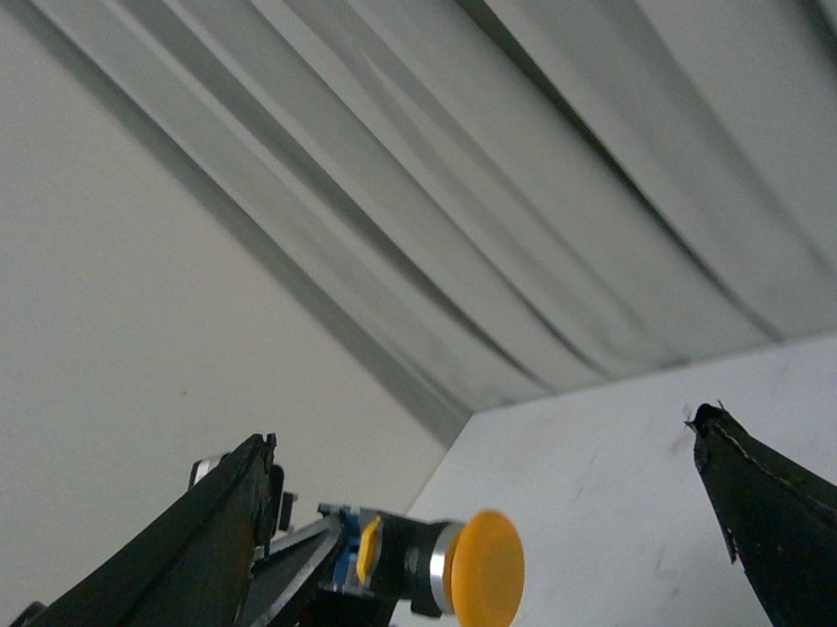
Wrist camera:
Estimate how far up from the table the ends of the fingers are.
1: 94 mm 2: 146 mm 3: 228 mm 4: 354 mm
4
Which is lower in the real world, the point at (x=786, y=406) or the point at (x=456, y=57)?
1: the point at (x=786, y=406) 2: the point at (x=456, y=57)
1
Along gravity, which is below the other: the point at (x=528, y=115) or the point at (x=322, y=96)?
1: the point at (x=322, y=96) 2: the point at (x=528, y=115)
2
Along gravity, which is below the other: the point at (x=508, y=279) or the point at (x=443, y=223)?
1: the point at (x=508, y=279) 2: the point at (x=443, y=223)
1
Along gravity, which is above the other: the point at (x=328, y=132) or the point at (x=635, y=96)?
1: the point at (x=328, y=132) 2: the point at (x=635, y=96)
1
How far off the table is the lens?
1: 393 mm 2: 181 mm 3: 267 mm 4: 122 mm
1
